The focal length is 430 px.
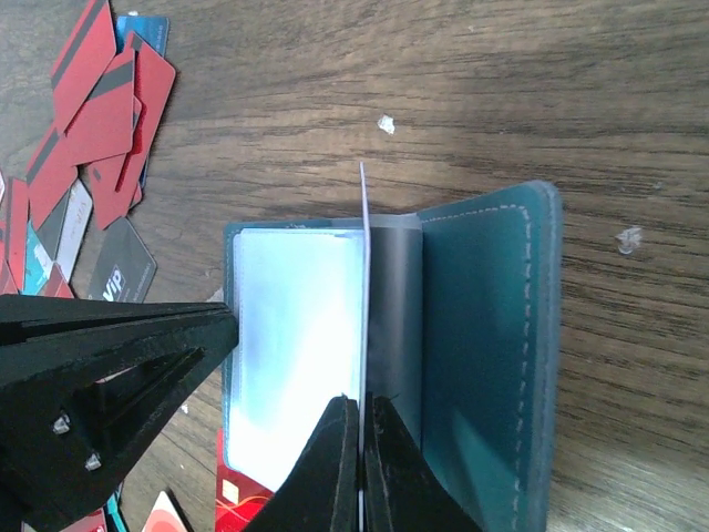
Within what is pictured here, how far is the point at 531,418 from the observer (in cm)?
7.8

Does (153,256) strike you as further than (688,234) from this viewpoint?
Yes

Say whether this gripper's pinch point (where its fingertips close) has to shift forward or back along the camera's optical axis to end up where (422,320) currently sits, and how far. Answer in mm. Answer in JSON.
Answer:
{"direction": "forward", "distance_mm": 27}

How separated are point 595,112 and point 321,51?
0.094 meters

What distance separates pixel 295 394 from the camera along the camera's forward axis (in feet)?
0.480

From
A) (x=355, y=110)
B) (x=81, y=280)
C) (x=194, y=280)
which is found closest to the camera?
(x=355, y=110)

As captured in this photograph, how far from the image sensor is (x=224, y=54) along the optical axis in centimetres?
18.5

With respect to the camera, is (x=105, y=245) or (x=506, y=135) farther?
(x=105, y=245)

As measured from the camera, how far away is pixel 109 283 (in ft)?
0.832

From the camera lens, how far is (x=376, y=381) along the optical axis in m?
0.115

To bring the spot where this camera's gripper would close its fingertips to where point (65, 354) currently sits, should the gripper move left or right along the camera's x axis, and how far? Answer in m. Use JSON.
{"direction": "left", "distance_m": 0.086}

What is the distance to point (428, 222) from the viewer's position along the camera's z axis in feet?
0.394

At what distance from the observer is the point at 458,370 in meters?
0.102

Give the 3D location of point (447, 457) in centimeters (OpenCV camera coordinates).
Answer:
(2.4, 4.8, 10.9)

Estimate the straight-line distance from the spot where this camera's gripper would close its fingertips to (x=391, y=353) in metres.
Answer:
0.026

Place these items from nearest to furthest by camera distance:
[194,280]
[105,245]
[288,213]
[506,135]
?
[506,135], [288,213], [194,280], [105,245]

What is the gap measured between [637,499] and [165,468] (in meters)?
0.212

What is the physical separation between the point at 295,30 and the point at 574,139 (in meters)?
0.109

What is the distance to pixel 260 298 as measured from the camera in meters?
0.157

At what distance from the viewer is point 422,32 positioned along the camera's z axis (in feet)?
0.423

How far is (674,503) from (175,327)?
5.80 inches

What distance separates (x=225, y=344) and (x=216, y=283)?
1.45 inches

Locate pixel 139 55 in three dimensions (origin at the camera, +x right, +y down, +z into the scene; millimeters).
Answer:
(-112, -110, 224)

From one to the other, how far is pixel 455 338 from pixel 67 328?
0.124m

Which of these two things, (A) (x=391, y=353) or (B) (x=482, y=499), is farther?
(A) (x=391, y=353)

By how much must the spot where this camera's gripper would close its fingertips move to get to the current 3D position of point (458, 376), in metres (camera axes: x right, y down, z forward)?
(0.023, -0.008, 0.007)

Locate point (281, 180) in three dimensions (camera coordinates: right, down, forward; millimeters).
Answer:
(-27, -33, 166)
